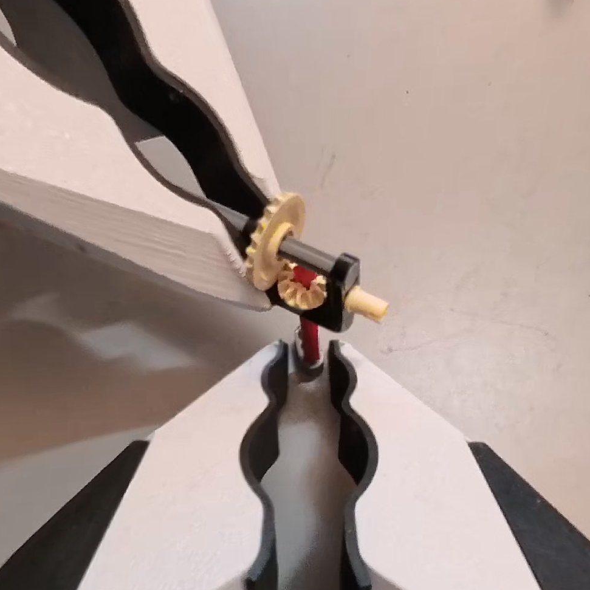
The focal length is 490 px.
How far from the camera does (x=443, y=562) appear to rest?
0.210ft

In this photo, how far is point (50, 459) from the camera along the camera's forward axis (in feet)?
0.48

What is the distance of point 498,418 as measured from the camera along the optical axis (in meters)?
0.14

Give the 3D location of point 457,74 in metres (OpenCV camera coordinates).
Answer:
(0.062, -0.079, 0.203)

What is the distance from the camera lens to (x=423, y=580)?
2.42 inches

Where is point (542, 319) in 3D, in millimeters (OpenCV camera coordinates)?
(79, 9, 155)

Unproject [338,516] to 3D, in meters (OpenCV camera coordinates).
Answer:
(0.013, 0.065, 0.132)

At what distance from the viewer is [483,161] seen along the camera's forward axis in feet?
0.60

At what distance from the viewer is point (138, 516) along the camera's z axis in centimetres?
7.3

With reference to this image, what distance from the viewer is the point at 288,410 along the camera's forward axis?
14.7 centimetres

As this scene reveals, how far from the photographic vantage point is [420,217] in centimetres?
17.6

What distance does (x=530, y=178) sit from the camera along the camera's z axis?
180 millimetres
